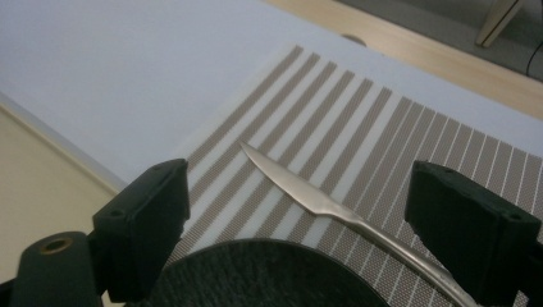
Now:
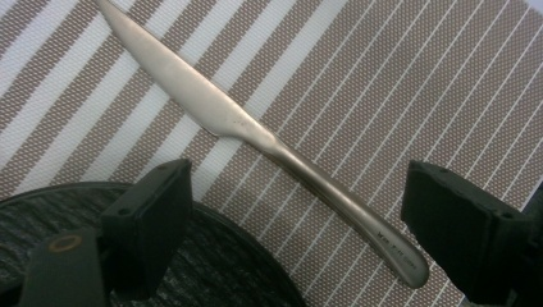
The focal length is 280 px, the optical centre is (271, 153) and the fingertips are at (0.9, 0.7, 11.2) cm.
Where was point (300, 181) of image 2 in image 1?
[374, 242]
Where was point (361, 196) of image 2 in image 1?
[419, 253]
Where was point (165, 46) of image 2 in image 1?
[279, 165]
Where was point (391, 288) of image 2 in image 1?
out of view
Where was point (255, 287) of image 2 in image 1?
out of view
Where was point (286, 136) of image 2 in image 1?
[358, 214]
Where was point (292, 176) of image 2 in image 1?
[368, 239]
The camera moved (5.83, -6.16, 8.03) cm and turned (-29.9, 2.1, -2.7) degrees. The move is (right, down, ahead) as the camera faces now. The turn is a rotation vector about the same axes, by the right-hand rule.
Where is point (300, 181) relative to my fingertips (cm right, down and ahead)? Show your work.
Same point in image 1: (374, 242)
Lens distortion: small
Without the rotation = (374, 242) rotated by (29.9, -2.1, 2.7) degrees = (359, 96)
Disparity in y = 96 - 181 = -85 px
Pixels from centre = 96 - 153 = -57 px
Depth = (focal length * move down - pixels from centre * move ahead) / disparity = (280 * (-6.16) - (-57) * 8.03) / (-85) = (-1724.8 - (-457.71)) / (-85) = -1267.09 / (-85) = 14.9 cm
Right of the camera = (x - centre x) * depth / focal length = (300 - 271) * 14.9 / 280 = 1.5 cm
Down from the camera = (y - centre y) * depth / focal length = (181 - 153) * 14.9 / 280 = 1.5 cm
Offset = (right, down, depth) - fingertips = (1.5, 1.5, 14.9) - (0.9, 0.7, 11.2) = (0.6, 0.8, 3.7) cm
If I closed now, would that point be between the fingertips? no
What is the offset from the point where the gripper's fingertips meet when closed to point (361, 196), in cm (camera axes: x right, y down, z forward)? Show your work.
Same point in image 1: (419, 253)
Lens distortion: small
Without the rotation = (419, 253) rotated by (29.9, -2.1, 2.7) degrees = (398, 108)
Disparity in y = 108 - 196 = -88 px
Pixels from centre = 108 - 153 = -45 px
Depth = (focal length * move down - pixels from centre * move ahead) / disparity = (280 * (-6.16) - (-45) * 8.03) / (-88) = (-1724.8 - (-361.35)) / (-88) = -1363.45 / (-88) = 15.5 cm
Right of the camera = (x - centre x) * depth / focal length = (361 - 271) * 15.5 / 280 = 5.0 cm
Down from the camera = (y - centre y) * depth / focal length = (196 - 153) * 15.5 / 280 = 2.4 cm
Offset = (right, down, depth) - fingertips = (5.0, 2.4, 15.5) - (0.9, 0.7, 11.2) = (4.1, 1.7, 4.3) cm
If I closed now, would that point be between the fingertips? no
